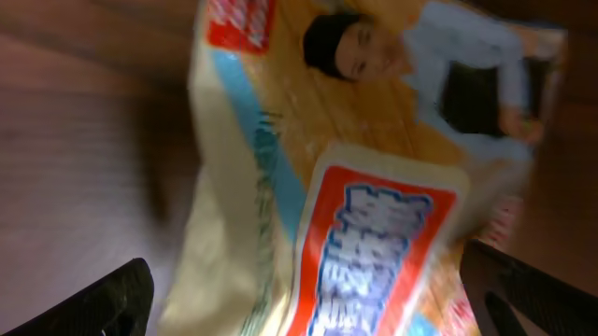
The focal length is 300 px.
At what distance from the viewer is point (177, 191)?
0.388 feet

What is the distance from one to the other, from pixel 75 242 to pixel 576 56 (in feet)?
0.748

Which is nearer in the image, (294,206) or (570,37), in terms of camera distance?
(294,206)

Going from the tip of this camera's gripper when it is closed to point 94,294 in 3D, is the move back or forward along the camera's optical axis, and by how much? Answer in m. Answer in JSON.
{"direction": "back", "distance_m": 0.024}

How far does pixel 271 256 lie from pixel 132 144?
0.066 meters

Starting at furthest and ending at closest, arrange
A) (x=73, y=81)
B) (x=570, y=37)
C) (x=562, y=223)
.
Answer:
(x=562, y=223), (x=570, y=37), (x=73, y=81)

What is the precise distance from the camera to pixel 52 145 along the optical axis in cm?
10.7

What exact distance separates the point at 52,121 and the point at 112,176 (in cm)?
2.7

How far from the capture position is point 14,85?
10.1 centimetres

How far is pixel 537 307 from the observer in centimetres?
6.5

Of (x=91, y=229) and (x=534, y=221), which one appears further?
(x=534, y=221)

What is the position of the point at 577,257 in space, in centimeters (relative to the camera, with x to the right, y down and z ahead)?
(15.2, 4.9, 16.2)

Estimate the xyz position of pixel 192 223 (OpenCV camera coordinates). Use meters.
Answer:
(-0.040, 0.022, 0.118)

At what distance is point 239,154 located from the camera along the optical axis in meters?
0.106

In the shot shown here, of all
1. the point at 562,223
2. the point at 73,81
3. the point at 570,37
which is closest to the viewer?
the point at 73,81

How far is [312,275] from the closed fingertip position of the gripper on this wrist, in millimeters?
22

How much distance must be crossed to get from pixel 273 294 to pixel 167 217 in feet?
0.167

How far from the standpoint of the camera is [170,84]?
110mm

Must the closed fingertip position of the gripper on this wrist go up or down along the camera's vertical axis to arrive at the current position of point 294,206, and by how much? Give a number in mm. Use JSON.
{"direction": "up", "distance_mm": 20}

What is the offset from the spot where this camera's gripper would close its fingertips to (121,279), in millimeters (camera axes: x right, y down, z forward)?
(-46, -5, -15)

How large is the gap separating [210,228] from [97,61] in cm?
7.1

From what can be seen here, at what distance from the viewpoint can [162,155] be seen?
11.4 centimetres

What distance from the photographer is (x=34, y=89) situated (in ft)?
0.337

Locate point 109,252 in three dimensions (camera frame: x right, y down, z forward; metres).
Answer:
(-0.073, 0.034, 0.118)

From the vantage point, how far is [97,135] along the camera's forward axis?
109 mm

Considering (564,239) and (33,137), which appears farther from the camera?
(564,239)

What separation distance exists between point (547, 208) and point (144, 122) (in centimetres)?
19.1
